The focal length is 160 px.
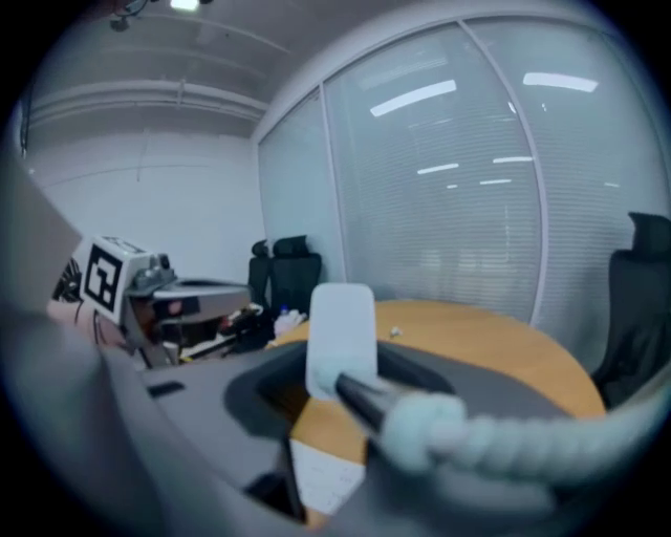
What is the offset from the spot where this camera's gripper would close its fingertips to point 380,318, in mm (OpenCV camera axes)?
(180, 184, 548)

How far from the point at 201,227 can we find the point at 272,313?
47.18 inches

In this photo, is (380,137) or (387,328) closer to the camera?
(387,328)

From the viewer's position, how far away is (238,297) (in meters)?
0.149

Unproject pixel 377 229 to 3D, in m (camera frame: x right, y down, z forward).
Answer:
(0.214, -0.197, 0.871)

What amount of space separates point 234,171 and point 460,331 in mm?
2406

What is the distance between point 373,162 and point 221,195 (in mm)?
1670

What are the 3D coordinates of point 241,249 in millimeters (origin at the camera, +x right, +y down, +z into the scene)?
(-1141, -171, 1647)

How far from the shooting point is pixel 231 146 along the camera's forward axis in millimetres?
1435

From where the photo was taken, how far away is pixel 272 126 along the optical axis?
49.18 inches

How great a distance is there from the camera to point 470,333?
436mm

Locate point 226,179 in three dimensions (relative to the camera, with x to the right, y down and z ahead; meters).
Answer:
(-1.312, -0.972, 1.467)

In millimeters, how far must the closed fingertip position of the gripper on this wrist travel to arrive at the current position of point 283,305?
1196

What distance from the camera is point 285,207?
136.0cm

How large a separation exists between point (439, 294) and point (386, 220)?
1.572 ft

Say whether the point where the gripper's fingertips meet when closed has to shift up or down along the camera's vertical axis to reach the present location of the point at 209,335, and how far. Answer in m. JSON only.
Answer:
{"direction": "down", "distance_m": 0.040}

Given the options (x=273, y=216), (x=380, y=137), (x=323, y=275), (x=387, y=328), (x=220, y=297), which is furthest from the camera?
(x=273, y=216)

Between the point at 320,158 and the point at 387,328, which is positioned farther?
the point at 320,158

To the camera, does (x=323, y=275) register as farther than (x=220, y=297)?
Yes

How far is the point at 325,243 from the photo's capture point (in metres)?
1.151

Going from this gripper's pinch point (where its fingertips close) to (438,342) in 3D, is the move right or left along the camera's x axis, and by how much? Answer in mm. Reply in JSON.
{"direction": "right", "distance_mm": 327}

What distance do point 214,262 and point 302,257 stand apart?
3.549 feet

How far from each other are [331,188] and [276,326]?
104.4 cm

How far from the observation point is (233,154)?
1475mm

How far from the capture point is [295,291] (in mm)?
1185

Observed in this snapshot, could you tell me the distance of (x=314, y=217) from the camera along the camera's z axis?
1168 millimetres

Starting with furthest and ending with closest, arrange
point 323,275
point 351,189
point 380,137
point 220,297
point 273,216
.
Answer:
1. point 273,216
2. point 323,275
3. point 351,189
4. point 380,137
5. point 220,297
